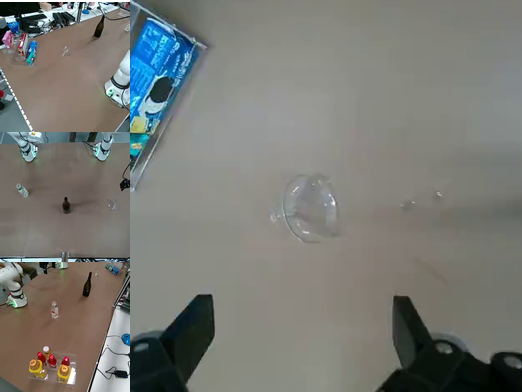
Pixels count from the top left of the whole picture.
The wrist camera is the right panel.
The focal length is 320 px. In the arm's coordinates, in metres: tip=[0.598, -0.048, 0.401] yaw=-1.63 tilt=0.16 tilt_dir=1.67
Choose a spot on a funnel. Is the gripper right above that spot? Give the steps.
Funnel: pixel (312, 208)
Spot straight below the gripper: (358, 191)
Gap right in the image ≈ -0.080 m
Gap up in the image ≈ -0.031 m
Image right, in the arm's axes = (cos(yaw), sin(yaw)) = (cos(-1.63), sin(-1.63)) = (-0.059, -0.998)
Image up, in the arm's axes = (-sin(yaw), cos(yaw)) = (0.998, -0.059)
Move = gap right × image right + gap up × image up = -0.080 × (-0.059, -0.998) + (-0.031) × (0.998, -0.059) = (-0.026, 0.082) m
New position = tip + move = (0.598, -0.048) + (-0.026, 0.082) = (0.572, 0.034) m
Length of the move = √((-0.026)² + 0.082²) = 0.086 m
Lined up (within 0.02 m)? 0.086 ≥ 0.02, so no
